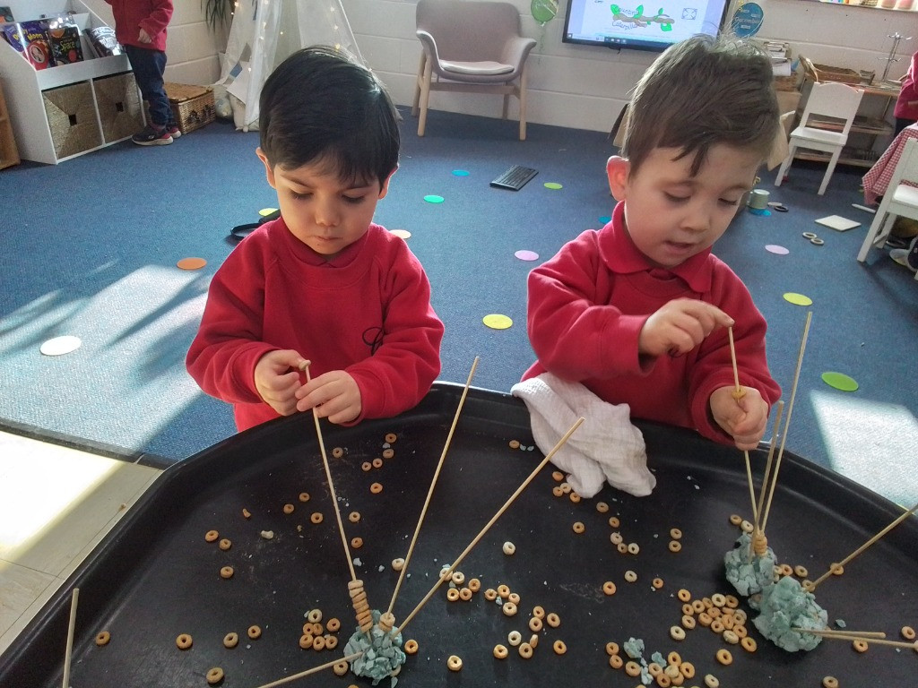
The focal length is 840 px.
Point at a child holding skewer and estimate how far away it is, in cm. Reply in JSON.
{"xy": [662, 253], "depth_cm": 103.2}
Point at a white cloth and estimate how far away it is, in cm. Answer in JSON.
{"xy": [591, 438], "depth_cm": 97.5}
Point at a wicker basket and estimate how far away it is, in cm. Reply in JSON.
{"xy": [72, 119], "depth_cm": 332.7}
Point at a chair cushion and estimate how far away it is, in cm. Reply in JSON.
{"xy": [476, 67], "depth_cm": 413.9}
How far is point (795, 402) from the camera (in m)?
2.06
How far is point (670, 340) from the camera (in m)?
0.91
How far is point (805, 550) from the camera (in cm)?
90.7
